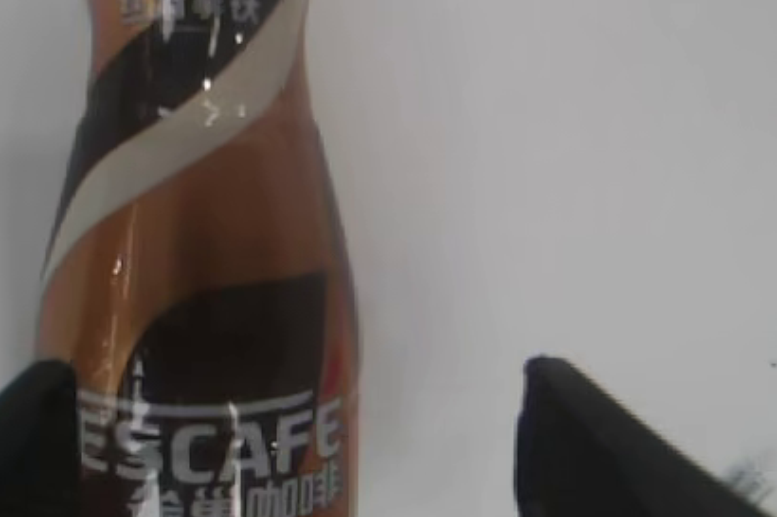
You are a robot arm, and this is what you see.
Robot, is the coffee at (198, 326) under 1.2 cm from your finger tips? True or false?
false
